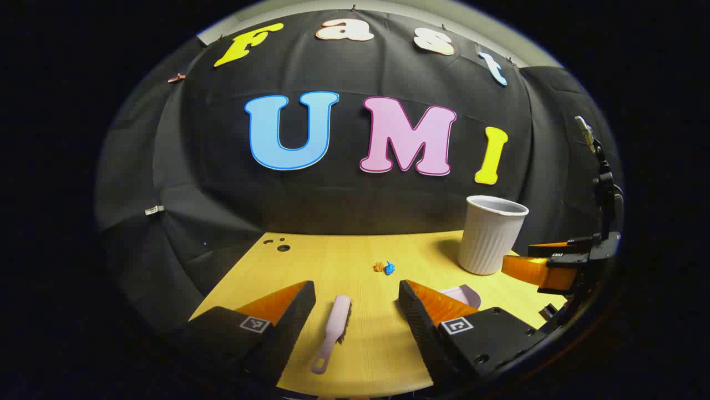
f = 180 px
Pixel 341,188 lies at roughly 65.2 cm from the camera.
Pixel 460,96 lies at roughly 48.4 cm from the camera.
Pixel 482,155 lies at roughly 57.9 cm from the camera.
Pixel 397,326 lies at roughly 30.2 cm from the camera.
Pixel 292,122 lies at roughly 53.2 cm from the camera.
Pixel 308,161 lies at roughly 58.7 cm from the camera.
